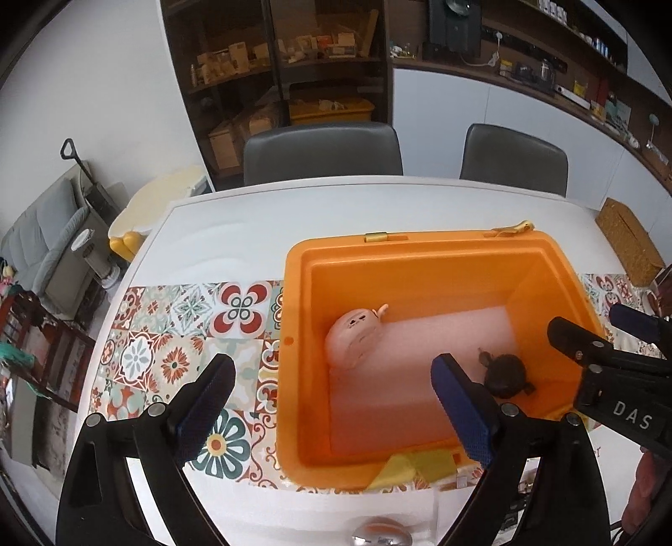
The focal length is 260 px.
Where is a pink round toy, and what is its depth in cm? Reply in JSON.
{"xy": [355, 334], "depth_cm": 24.4}
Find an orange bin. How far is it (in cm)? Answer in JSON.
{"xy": [442, 271], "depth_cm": 24.3}
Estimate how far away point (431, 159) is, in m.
0.92
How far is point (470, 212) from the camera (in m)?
0.46
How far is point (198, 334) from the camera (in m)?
0.34
